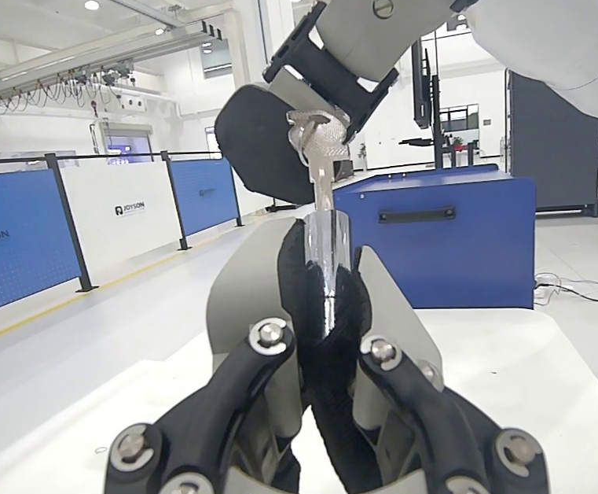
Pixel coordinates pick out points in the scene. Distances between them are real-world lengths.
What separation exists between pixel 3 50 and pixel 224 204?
446.6cm

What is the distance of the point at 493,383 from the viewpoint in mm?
421

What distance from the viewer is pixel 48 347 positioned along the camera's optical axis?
229.9 centimetres

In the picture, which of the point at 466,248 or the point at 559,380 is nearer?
the point at 559,380

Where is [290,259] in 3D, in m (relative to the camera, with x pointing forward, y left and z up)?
(0.125, 0.003, -0.004)

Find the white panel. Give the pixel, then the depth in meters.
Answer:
(116, 210), 3.812 meters

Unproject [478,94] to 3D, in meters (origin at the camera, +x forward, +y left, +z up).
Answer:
(5.443, -2.697, 2.301)

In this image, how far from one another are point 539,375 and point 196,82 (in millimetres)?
7127

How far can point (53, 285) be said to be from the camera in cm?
317.3

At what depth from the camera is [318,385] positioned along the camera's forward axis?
10.9 cm

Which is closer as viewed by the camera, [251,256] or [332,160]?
[251,256]

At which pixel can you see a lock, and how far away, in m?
[325,262], 0.125 m

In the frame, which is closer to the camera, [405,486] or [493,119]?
[405,486]

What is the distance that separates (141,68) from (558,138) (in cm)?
643.6

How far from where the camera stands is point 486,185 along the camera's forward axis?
0.631m

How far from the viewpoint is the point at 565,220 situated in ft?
11.638

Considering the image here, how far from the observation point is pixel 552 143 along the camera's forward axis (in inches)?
133.10

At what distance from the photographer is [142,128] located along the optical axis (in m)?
6.613

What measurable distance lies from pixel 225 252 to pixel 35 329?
197.9 centimetres
